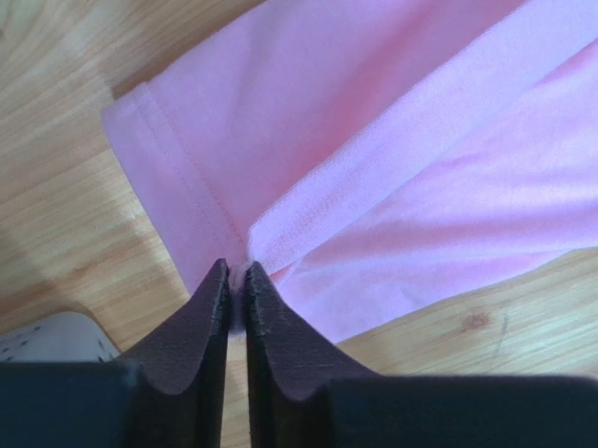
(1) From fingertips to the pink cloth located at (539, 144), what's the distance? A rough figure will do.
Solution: Estimated at 17 centimeters.
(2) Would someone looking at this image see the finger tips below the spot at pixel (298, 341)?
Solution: No.
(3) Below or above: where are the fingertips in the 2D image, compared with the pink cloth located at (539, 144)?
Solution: The fingertips appear below the pink cloth located at (539, 144) in the 2D image.
